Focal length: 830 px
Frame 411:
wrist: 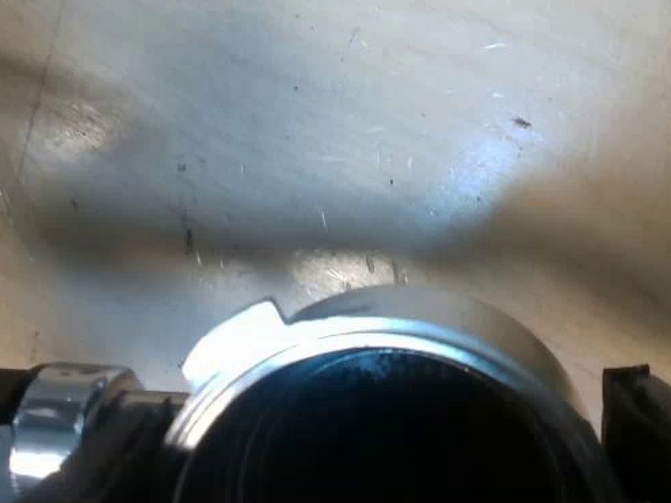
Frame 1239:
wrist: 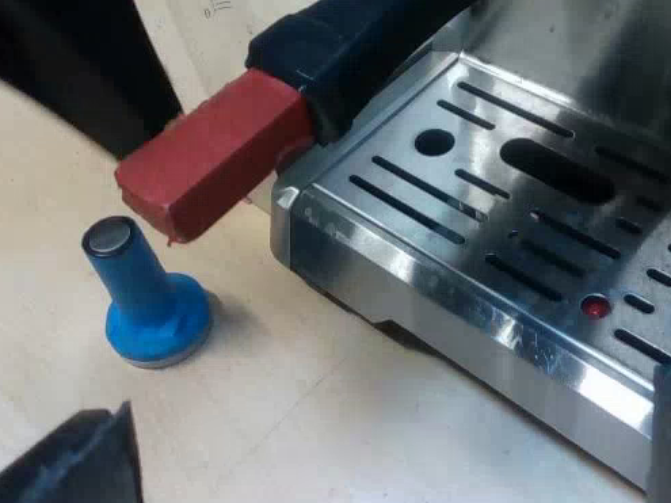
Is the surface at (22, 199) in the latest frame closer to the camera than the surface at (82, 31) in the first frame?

no

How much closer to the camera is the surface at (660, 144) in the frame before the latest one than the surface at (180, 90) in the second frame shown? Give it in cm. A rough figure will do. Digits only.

32

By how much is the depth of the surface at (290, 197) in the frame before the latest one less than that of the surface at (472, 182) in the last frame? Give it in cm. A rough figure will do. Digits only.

12

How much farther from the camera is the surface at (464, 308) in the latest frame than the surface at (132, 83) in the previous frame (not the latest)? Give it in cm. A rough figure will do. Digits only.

7

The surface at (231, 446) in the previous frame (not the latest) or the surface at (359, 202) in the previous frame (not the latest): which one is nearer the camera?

surface at (231, 446) in the previous frame (not the latest)

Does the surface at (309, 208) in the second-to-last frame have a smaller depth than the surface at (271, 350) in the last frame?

yes

